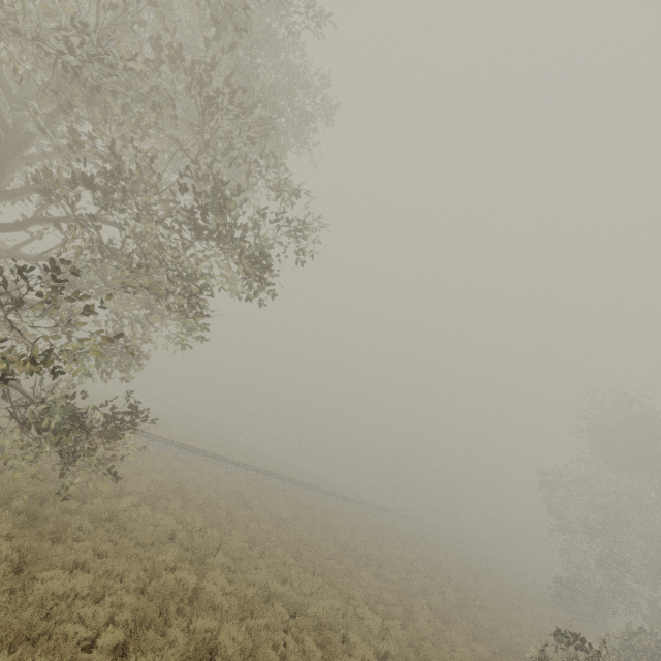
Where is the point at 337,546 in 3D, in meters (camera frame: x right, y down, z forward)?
(0.38, 12.18, 18.61)

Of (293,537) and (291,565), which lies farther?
(293,537)

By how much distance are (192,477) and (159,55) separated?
19965 mm

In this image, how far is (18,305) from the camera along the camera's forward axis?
17.6 ft

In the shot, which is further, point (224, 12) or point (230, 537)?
point (230, 537)

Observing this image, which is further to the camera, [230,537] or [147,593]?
[230,537]

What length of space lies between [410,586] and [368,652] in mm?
9102

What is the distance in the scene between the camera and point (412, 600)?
49.2 feet

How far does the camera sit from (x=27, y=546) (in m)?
7.54

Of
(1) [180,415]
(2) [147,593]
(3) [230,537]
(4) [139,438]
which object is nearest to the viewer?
(2) [147,593]

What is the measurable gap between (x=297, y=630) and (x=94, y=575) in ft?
18.3

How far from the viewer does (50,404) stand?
8.19m

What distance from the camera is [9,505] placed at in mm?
8961

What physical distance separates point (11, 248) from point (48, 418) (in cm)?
492

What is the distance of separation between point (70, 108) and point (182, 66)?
240cm

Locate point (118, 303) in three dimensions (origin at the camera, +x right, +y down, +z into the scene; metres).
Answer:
(-6.83, -0.88, 10.64)

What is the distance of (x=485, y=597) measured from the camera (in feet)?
71.6

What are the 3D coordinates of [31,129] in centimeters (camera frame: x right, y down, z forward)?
(-658, -442, 728)

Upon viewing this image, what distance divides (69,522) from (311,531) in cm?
1357

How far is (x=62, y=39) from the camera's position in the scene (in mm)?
5438

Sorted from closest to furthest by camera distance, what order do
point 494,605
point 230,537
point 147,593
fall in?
point 147,593 → point 230,537 → point 494,605

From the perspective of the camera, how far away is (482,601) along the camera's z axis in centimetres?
1908

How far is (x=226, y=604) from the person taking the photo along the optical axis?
335 inches
